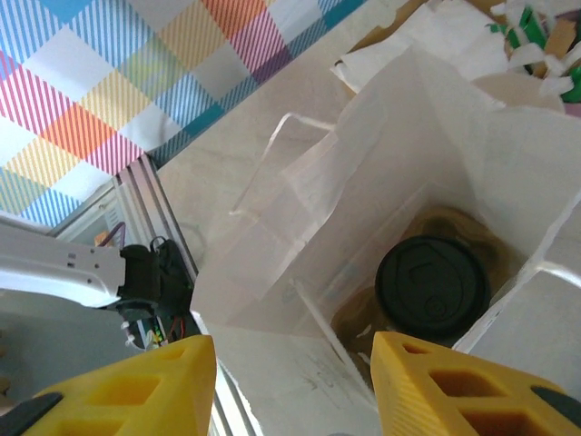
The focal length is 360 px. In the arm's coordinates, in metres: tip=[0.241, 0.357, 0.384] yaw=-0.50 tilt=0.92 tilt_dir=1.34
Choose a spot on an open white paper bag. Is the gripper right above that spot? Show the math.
Open white paper bag: at (300, 227)
Spot straight below the gripper: (398, 370)
Error right in the picture ≈ -0.033 m
Error up in the picture ≈ 0.083 m
Picture right, in the arm's axes = (cos(yaw), sin(yaw)) = (cos(-0.50), sin(-0.50)) = (0.878, -0.479)
Picture up, in the arm's axes = (-sin(yaw), cos(yaw)) = (0.479, 0.878)
Move = error right * picture right + error up * picture up = -0.033 * (0.878, -0.479) + 0.083 * (0.479, 0.878) = (0.011, 0.089) m
Target = tip + move = (0.241, 0.357) + (0.011, 0.089) = (0.252, 0.446) m
Length of the move = sqrt(0.011^2 + 0.089^2) = 0.090 m
Lined up (within 0.02 m)? 0.090 >= 0.02, so no
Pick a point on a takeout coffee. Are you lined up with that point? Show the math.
Takeout coffee: at (433, 288)
Spot straight below the gripper: (398, 370)
Error right in the picture ≈ 0.045 m
Error up in the picture ≈ 0.057 m
Picture right, in the arm's axes = (cos(yaw), sin(yaw)) = (cos(-0.50), sin(-0.50)) = (0.878, -0.479)
Picture up, in the arm's axes = (-sin(yaw), cos(yaw)) = (0.479, 0.878)
Move = error right * picture right + error up * picture up = 0.045 * (0.878, -0.479) + 0.057 * (0.479, 0.878) = (0.067, 0.028) m
Target = tip + move = (0.241, 0.357) + (0.067, 0.028) = (0.308, 0.385) m
Length of the move = sqrt(0.067^2 + 0.028^2) = 0.073 m
Lined up (within 0.02 m)? 0.073 >= 0.02, so no
